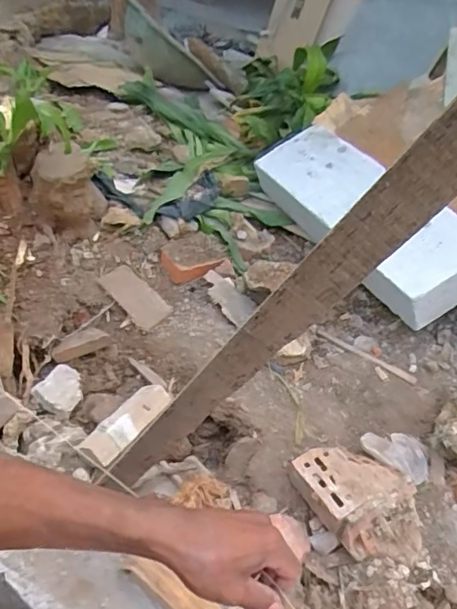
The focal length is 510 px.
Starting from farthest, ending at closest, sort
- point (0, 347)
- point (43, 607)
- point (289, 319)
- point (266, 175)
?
point (266, 175) > point (0, 347) > point (43, 607) > point (289, 319)

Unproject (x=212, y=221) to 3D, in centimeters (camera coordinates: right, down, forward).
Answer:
(-3.5, -18.2, 113.9)

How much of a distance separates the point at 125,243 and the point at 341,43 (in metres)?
0.896

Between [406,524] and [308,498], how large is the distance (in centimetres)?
14.4

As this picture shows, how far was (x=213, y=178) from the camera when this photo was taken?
4.097 ft

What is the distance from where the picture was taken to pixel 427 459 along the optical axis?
815mm

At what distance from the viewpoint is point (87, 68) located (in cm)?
150.4

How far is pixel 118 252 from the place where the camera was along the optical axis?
41.75 inches

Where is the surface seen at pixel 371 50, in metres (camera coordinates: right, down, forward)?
(0.393, -0.694, 1.430)

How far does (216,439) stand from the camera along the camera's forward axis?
92.4 centimetres

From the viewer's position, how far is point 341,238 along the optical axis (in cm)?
29.7

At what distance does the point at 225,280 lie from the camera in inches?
42.17

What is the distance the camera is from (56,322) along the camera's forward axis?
3.223 ft

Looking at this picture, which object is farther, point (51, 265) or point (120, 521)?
point (51, 265)

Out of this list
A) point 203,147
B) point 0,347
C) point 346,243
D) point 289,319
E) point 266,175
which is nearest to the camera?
point 346,243

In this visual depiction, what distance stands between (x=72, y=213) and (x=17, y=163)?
128 millimetres

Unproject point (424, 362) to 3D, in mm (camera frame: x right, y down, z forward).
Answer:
(365, 108, 937)

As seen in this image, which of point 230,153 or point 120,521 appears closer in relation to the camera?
point 120,521

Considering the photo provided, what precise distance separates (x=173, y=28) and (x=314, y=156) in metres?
1.361

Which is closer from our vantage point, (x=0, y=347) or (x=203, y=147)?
(x=0, y=347)

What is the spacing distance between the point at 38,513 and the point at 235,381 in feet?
0.599

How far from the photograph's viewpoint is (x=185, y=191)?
3.901 ft

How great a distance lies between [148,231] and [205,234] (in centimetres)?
12.1
